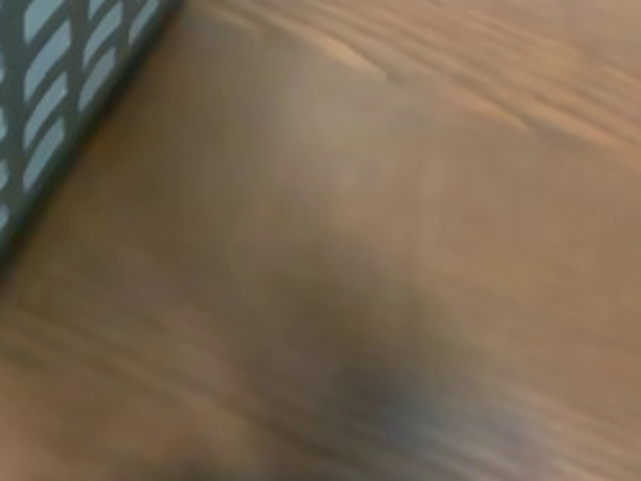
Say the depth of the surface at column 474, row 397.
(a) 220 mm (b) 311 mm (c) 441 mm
b
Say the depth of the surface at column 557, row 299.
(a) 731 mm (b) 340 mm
b
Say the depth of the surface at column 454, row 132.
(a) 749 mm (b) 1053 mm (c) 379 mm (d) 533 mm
c
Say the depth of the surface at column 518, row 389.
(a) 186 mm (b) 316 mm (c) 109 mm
b
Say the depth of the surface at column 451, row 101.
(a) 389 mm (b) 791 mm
a
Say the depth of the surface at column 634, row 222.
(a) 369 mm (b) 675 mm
a
